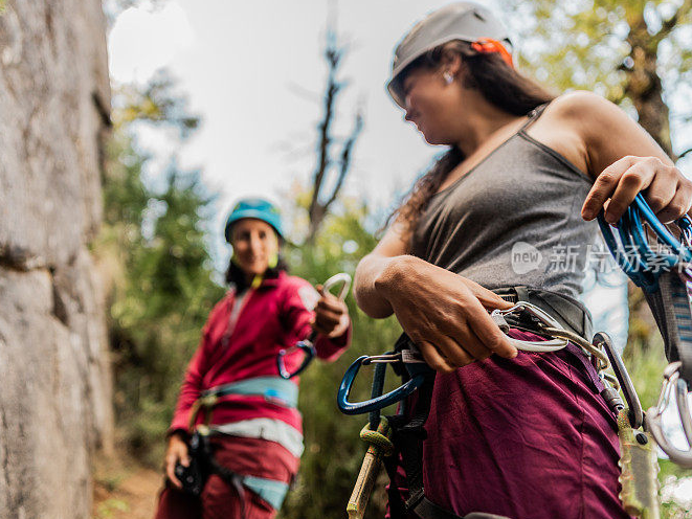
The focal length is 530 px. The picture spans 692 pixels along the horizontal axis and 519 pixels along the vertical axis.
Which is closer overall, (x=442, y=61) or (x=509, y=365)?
(x=509, y=365)

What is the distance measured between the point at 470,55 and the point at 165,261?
262 inches

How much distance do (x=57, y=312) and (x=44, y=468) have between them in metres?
1.60

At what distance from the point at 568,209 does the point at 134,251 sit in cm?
694

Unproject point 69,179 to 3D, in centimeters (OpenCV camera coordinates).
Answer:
(-233, -68, 439)

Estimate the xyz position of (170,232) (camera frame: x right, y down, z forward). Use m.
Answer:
(-2.52, -0.38, 7.50)

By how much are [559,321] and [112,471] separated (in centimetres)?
544

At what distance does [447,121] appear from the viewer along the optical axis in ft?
4.60

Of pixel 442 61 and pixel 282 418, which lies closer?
pixel 442 61

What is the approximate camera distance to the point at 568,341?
1029 mm

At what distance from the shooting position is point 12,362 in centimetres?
273

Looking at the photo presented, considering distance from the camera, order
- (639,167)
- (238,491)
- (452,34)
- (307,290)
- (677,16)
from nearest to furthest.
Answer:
(639,167) → (452,34) → (238,491) → (307,290) → (677,16)

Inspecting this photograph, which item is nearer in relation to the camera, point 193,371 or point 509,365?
point 509,365

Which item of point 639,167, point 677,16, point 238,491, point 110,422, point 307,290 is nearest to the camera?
point 639,167

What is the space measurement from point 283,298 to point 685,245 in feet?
6.86

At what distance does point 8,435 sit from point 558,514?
2629mm

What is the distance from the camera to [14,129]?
3036 millimetres

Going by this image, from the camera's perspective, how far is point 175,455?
2.61 m

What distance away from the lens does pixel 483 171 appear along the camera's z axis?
1235 millimetres

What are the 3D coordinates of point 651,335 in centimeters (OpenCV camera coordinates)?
(336, 84, 600)

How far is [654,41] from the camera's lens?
743 cm

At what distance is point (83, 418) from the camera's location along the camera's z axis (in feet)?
13.6

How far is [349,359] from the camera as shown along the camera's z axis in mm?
4899
